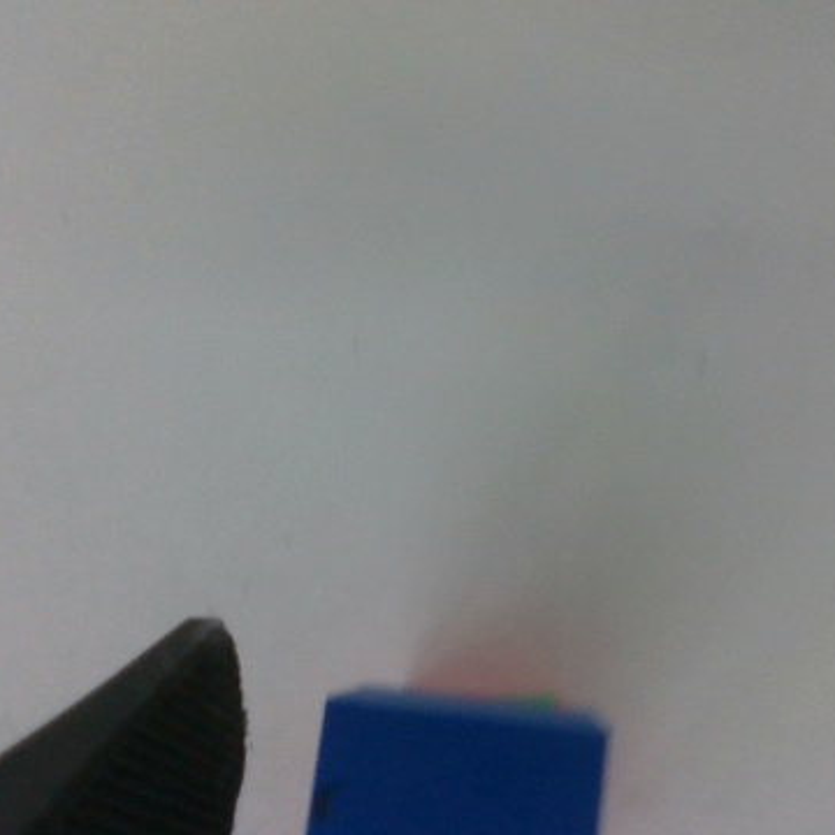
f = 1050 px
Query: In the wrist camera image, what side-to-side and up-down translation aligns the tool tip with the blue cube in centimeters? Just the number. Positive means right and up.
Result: (-1.3, -6.2)
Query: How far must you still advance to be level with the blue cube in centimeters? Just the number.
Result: 7.1
